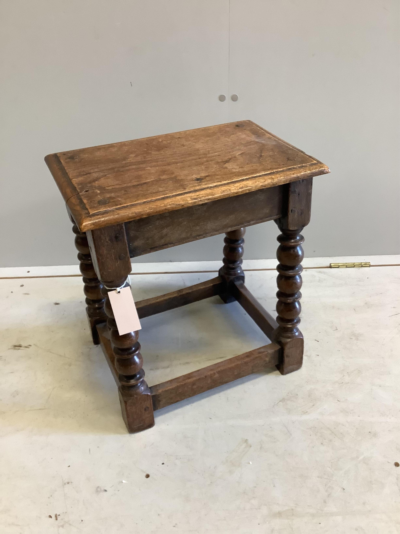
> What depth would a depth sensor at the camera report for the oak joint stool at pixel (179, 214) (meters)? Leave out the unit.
1.10
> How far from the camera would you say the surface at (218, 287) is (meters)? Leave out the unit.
1.54
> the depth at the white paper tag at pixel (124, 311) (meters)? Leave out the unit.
1.12
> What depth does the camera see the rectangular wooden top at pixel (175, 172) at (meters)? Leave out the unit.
1.13
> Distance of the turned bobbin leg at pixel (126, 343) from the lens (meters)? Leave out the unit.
1.15
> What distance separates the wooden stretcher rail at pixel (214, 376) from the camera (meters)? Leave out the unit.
1.27
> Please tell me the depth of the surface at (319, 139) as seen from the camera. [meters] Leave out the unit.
1.52
